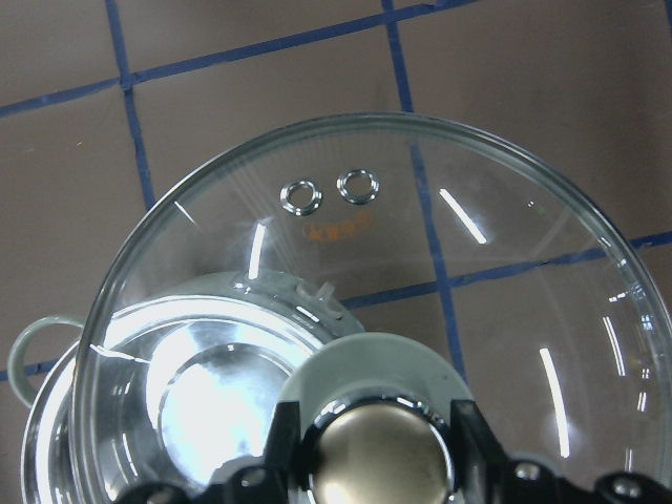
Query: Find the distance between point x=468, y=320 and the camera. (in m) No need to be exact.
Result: 0.43 m.
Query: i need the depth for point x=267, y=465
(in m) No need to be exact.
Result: 0.12 m.
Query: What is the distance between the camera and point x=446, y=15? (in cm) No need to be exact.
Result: 42 cm.
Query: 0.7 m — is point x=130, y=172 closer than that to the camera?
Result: Yes.
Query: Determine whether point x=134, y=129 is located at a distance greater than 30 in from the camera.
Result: No.
